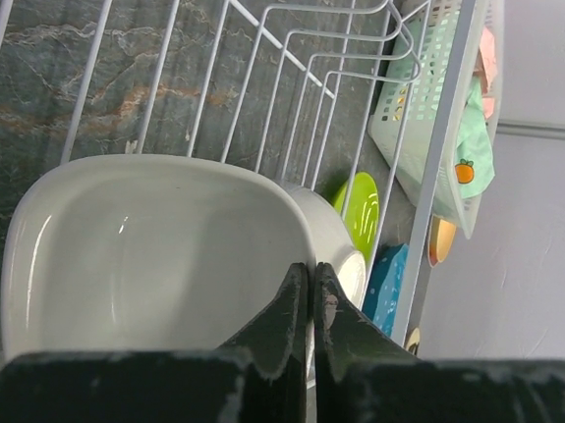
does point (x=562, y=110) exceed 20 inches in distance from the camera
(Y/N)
Y
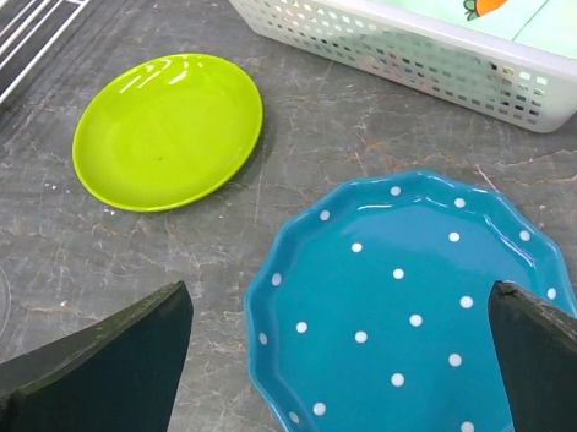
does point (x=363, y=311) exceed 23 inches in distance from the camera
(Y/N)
N
